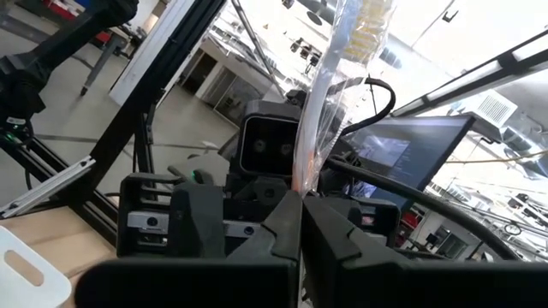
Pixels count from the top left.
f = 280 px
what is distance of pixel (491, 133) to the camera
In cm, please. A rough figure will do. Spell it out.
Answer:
Three hundred thirty-three centimetres.
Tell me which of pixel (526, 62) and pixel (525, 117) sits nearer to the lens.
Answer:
Pixel (526, 62).
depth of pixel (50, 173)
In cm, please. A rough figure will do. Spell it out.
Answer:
Fifty-seven centimetres.
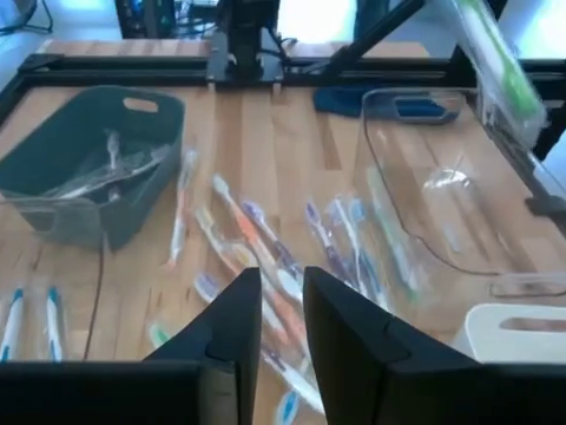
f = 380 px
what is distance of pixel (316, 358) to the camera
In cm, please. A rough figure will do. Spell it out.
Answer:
Nine centimetres.
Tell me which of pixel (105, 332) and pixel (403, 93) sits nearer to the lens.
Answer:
Pixel (105, 332).
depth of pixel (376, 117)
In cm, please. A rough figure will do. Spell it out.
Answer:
Sixty centimetres.
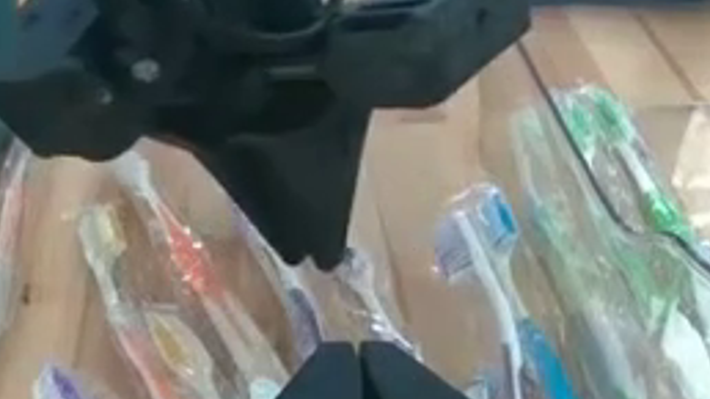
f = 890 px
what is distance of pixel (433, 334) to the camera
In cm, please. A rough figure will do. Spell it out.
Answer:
Thirty-four centimetres.
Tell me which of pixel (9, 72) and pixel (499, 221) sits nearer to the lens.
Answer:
Pixel (9, 72).
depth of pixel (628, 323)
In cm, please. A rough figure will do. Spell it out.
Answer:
Thirty-three centimetres.
